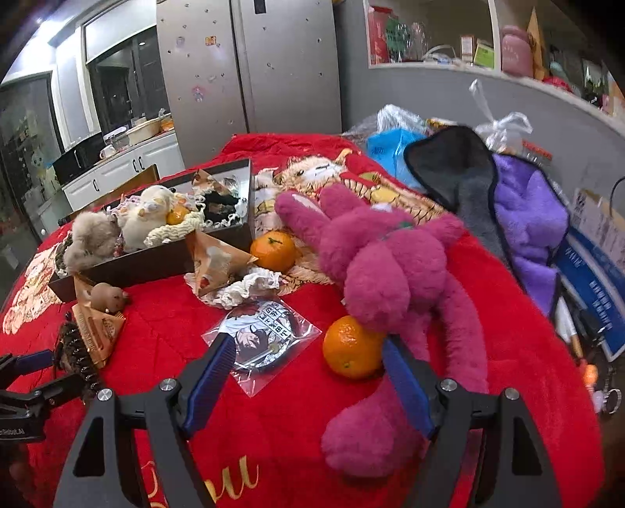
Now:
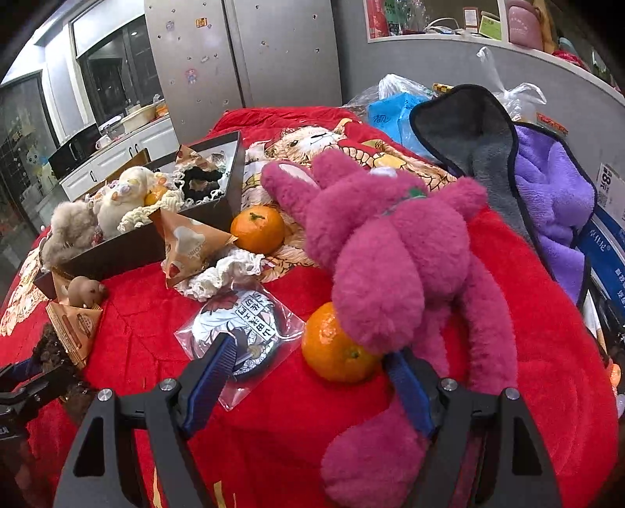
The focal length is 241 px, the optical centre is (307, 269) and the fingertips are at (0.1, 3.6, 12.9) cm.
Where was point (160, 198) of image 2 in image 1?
[183, 218]
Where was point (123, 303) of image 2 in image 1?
[148, 309]
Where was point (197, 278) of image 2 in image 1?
[224, 289]
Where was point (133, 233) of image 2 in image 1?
[160, 248]
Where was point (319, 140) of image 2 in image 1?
[323, 171]
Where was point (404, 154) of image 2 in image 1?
[397, 186]
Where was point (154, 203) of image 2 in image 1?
[179, 223]
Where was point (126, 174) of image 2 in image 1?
[150, 192]
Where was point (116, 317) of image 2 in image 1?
[141, 322]
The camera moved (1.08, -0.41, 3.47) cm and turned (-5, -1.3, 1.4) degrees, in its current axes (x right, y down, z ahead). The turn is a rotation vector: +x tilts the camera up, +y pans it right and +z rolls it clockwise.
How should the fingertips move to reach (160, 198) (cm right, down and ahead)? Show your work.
Same point in image 1: (183, 218)
Lens distortion: too large to triangulate
Depth by eye ≈ 20.2 cm
Right of the camera ≈ -14.9 cm
Down from the camera ≈ -7.2 cm
Offset = (right, down, depth) - fingertips = (-14.9, -7.2, 20.2) - (0.1, 3.6, 12.9) = (-15.0, -10.8, 7.3) cm
Between the fingers? no
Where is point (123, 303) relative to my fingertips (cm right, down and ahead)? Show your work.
Same point in image 1: (148, 309)
Lens distortion: too large to triangulate
Depth by eye ≈ 15.7 cm
Right of the camera ≈ -15.5 cm
Down from the camera ≈ 2.8 cm
Offset = (right, down, depth) - fingertips = (-15.5, 2.8, 15.7) - (0.1, 3.6, 12.9) = (-15.6, -0.8, 2.8) cm
Between the fingers? no
